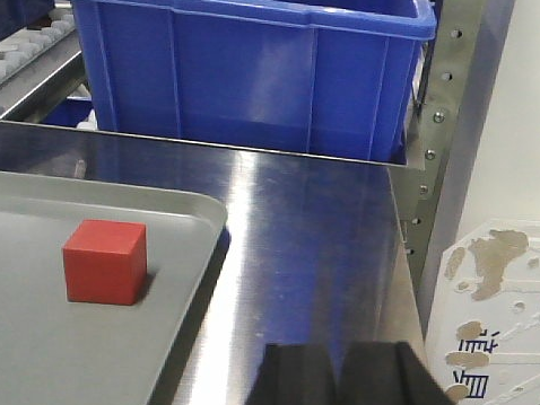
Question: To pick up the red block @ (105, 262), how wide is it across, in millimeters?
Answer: 44 mm

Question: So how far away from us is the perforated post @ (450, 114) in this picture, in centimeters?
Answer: 69.7 cm

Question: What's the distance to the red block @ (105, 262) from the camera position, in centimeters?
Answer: 30.1 cm

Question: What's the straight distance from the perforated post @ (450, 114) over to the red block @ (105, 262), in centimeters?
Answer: 50.3 cm

